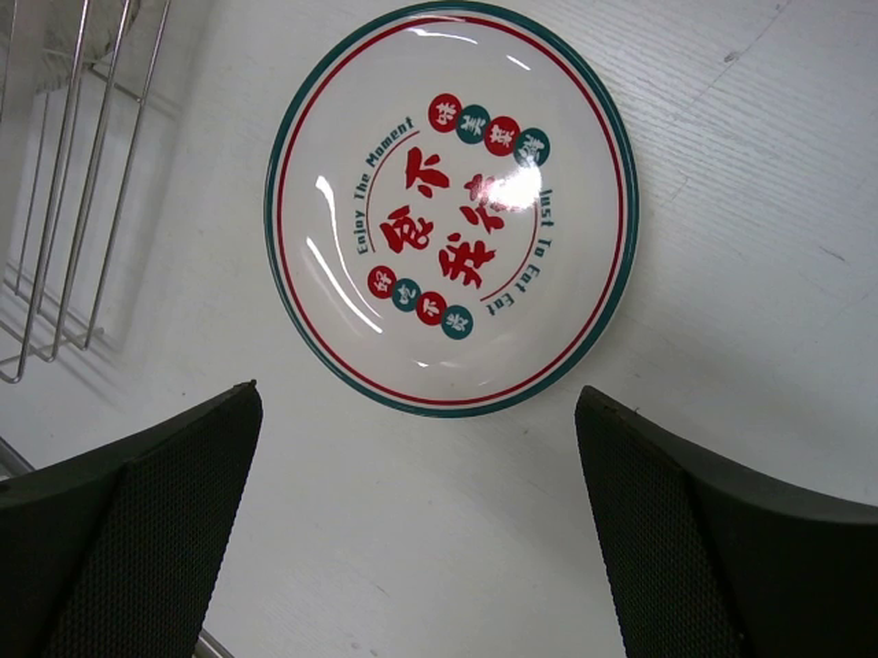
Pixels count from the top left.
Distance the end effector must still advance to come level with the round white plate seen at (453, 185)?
15cm

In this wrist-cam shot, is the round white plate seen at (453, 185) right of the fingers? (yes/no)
Yes

